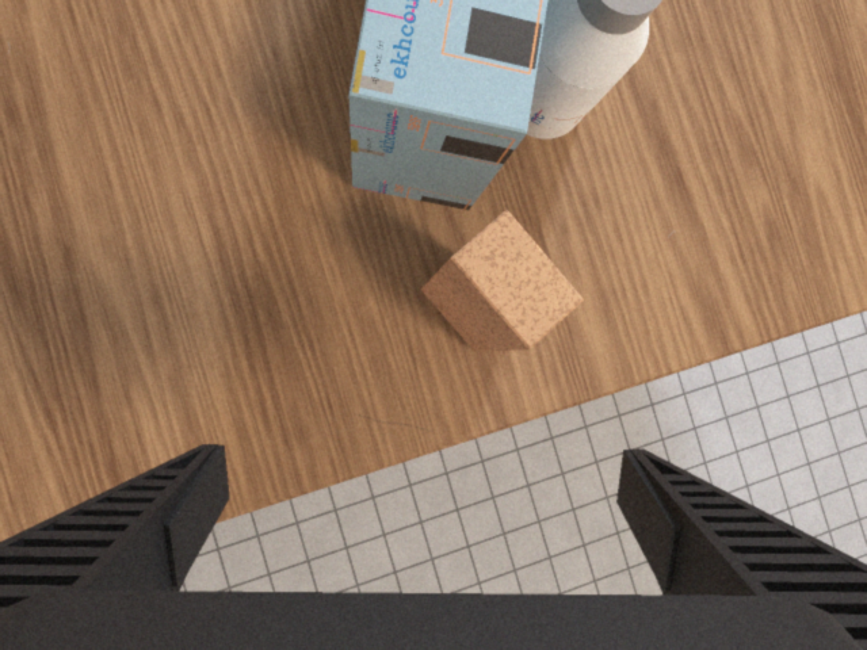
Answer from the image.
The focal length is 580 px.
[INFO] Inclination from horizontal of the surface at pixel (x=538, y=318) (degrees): 0°
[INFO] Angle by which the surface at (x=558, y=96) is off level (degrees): 90°
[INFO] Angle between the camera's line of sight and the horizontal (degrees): 82°
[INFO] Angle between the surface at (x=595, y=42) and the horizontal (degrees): 63°
